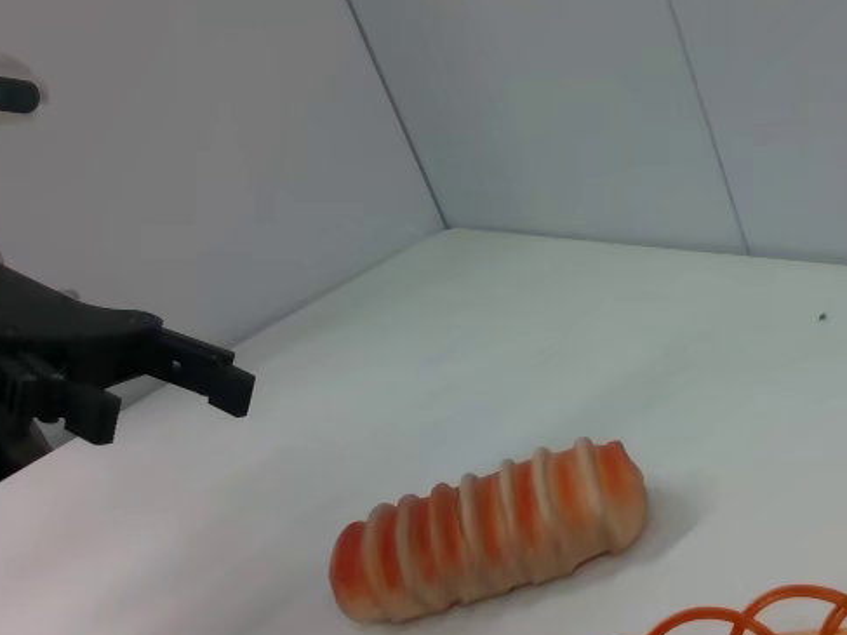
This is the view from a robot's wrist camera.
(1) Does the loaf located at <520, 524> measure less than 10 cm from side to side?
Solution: yes
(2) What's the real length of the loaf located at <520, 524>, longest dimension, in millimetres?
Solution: 143 mm
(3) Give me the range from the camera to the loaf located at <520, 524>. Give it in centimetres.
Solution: 44.4 cm
